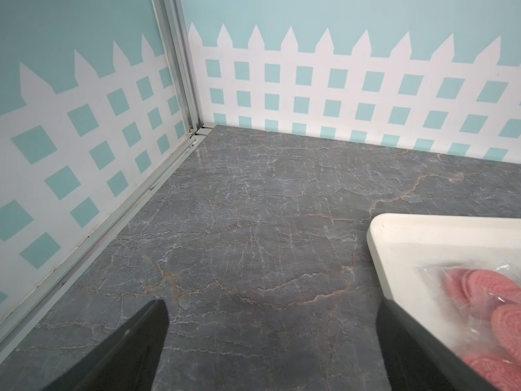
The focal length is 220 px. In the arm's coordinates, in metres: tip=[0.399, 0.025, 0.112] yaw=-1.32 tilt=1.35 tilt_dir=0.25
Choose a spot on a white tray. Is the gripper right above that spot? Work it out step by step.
White tray: pixel (411, 242)
Spot straight below the gripper: (266, 378)
Gap right in the picture ≈ 0.156 m
Gap up in the picture ≈ 0.109 m
Picture right, in the arm's axes = (cos(yaw), sin(yaw)) = (cos(-1.32), sin(-1.32)) = (0.248, -0.969)
Picture up, in the arm's axes = (-sin(yaw), cos(yaw)) = (0.969, 0.248)
Move = gap right * picture right + gap up * picture up = 0.156 * (0.248, -0.969) + 0.109 * (0.969, 0.248) = (0.144, -0.124) m
New position = tip + move = (0.399, 0.025) + (0.144, -0.124) = (0.543, -0.099) m
Length of the move = sqrt(0.144^2 + (-0.124)^2) = 0.190 m
Lined up (within 0.02 m)? 0.190 >= 0.02, so no
